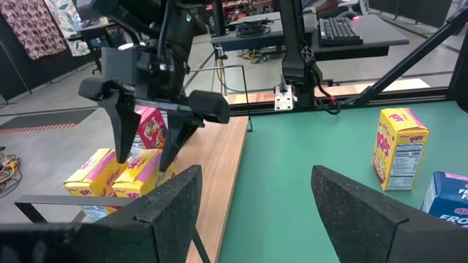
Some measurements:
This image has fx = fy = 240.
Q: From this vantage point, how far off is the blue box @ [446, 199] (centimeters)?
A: 24.0cm.
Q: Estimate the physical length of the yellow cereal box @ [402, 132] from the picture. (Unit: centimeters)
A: 13.6cm.
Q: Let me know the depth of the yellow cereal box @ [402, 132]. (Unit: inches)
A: 13.4in.
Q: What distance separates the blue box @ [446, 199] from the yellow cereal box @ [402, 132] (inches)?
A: 4.9in.
